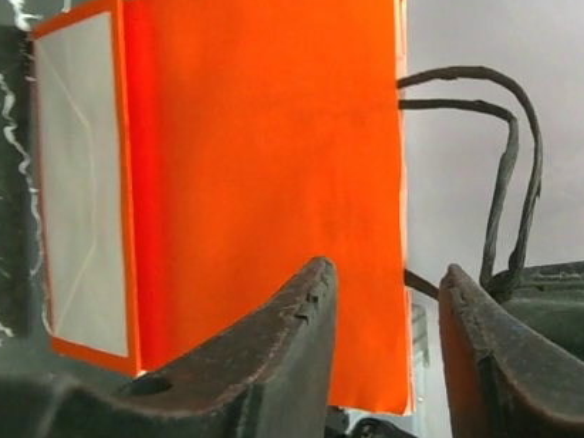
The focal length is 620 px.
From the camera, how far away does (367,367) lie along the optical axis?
0.256 meters

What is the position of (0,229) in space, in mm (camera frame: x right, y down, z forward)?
(-180, 6, 419)

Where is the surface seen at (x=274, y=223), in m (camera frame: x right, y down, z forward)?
(-0.007, 0.002, 0.290)

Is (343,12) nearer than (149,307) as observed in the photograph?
Yes

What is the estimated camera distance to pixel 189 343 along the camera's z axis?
327 millimetres

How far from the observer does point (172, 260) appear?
33.2 cm

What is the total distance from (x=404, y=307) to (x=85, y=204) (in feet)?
0.671

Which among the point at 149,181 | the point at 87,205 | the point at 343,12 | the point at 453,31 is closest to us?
the point at 343,12

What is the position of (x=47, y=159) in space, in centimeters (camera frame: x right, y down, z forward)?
(-14.6, -3.6, 40.0)

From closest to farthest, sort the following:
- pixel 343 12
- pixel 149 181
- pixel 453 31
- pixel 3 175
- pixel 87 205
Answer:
1. pixel 343 12
2. pixel 149 181
3. pixel 87 205
4. pixel 3 175
5. pixel 453 31

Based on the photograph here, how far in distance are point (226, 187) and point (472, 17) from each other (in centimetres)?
48.8

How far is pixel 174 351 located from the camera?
333mm

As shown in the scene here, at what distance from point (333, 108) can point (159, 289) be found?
5.47 inches

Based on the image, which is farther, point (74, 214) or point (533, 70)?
point (533, 70)

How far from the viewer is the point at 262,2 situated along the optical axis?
0.934 feet

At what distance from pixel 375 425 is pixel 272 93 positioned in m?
0.390

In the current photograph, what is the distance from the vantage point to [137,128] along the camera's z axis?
1.106 feet

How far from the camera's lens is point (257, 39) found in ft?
0.946

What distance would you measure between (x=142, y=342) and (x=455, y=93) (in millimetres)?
510

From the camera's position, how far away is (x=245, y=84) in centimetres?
29.6

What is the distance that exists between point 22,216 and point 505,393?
1.347 ft

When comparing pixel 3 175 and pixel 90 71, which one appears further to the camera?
pixel 3 175

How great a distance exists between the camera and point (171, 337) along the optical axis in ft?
1.097
